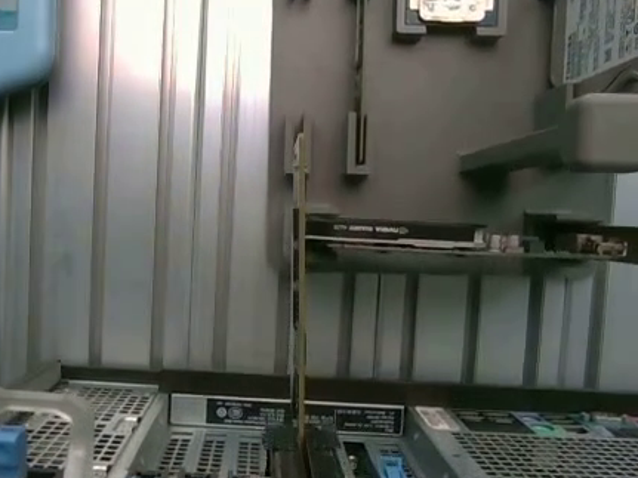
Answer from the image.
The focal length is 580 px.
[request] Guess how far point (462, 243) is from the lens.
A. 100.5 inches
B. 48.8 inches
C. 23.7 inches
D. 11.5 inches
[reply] D
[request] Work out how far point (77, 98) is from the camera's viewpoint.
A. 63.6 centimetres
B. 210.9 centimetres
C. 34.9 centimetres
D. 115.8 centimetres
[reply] C
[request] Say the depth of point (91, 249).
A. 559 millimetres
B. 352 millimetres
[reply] B
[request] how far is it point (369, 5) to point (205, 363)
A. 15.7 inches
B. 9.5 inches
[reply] B
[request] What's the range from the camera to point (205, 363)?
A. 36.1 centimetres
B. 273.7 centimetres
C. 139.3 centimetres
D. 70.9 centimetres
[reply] A
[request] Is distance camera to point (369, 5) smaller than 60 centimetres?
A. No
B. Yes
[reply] B
